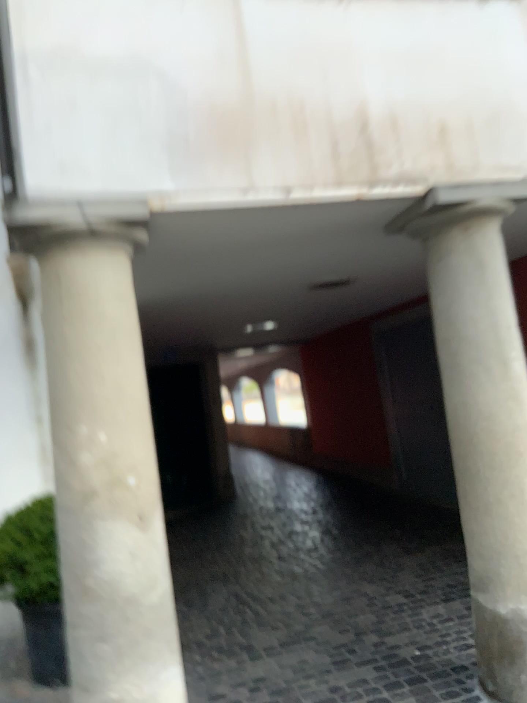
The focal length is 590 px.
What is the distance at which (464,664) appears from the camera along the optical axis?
2799mm

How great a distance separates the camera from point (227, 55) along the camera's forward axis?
7.74ft

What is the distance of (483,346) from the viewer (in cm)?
253

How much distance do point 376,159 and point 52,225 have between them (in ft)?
4.33

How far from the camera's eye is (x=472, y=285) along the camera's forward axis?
101 inches

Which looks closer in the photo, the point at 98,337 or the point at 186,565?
the point at 98,337

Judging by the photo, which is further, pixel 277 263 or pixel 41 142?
pixel 277 263

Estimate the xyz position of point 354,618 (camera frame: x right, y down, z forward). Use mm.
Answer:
(532, 1587, 3424)

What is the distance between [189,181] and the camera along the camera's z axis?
88.7 inches

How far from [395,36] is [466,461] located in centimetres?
188

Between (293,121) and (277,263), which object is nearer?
(293,121)

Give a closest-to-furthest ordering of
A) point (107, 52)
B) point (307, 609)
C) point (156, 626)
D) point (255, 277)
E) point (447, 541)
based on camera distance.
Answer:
point (156, 626)
point (107, 52)
point (307, 609)
point (255, 277)
point (447, 541)

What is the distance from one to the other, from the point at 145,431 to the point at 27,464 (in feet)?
7.28

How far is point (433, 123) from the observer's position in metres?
2.54

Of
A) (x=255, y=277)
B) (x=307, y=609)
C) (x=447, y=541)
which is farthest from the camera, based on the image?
(x=447, y=541)

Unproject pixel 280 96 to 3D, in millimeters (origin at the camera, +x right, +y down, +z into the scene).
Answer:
(72, -1003, 2393)

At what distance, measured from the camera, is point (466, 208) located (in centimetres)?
255

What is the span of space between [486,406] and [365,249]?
1.45 meters

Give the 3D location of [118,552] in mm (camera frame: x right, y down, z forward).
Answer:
(-504, 727, 2066)

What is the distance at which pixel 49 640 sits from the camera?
3115 mm

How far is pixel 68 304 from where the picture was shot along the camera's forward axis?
2123 millimetres

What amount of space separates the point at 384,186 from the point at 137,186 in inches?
40.0

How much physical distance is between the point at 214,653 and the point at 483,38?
3323 mm
